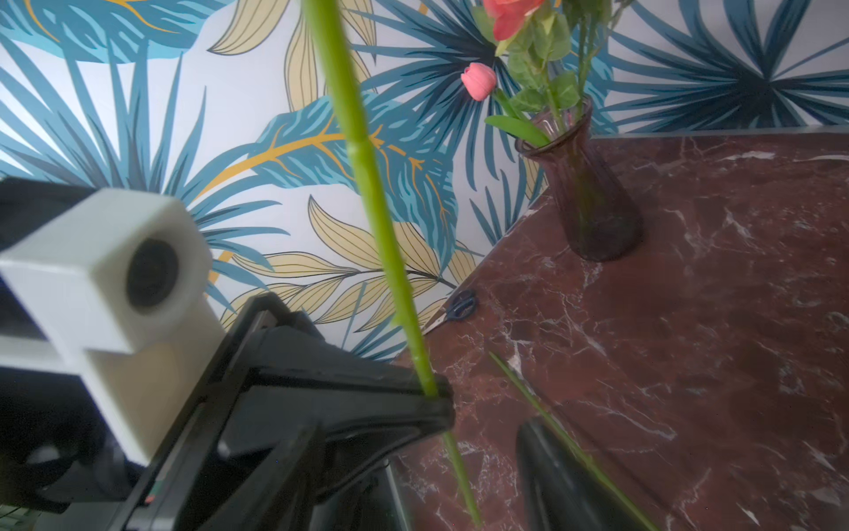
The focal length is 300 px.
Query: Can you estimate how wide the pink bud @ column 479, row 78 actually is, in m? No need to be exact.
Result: 0.04
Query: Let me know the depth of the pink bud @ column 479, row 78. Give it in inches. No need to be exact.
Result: 15
